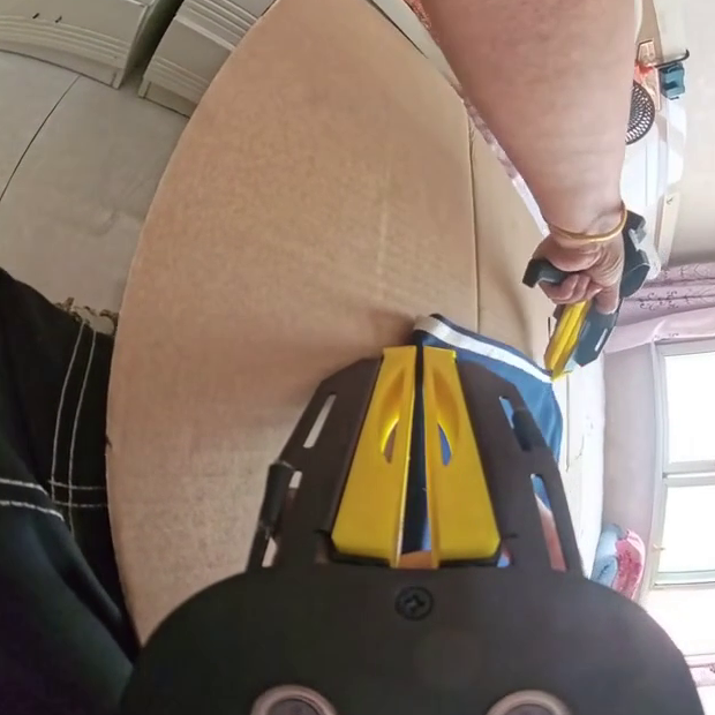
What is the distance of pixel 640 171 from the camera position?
5.443ft

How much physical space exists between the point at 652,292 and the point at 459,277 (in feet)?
14.83

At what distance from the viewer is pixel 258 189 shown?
12.01 inches

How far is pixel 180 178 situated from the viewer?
25.2cm

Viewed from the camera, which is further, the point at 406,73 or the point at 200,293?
the point at 406,73

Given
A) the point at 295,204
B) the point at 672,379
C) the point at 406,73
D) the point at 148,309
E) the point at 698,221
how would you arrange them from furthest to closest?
1. the point at 672,379
2. the point at 698,221
3. the point at 406,73
4. the point at 295,204
5. the point at 148,309

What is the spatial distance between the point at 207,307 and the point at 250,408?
97 millimetres

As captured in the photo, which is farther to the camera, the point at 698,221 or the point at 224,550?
the point at 698,221

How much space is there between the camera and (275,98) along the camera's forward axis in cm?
31.3

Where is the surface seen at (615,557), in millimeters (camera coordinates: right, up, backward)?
(2789, -2317, -2481)

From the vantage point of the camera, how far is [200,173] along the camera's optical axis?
264 mm

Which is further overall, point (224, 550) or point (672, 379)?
point (672, 379)

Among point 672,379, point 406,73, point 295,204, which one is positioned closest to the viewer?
point 295,204

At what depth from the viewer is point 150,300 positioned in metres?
0.24

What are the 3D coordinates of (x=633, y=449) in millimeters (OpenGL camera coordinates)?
(3661, -1277, -3241)

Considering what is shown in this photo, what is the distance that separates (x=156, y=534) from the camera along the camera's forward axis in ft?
0.72

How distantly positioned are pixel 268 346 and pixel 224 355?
0.144 feet

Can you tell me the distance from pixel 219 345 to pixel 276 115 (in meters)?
0.27

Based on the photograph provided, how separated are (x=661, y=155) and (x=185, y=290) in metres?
3.05

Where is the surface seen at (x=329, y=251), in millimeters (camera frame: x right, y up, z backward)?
(-34, 119, -360)

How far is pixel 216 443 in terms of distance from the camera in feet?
0.88

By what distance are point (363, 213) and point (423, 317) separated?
0.16 m

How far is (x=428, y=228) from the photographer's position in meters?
0.49
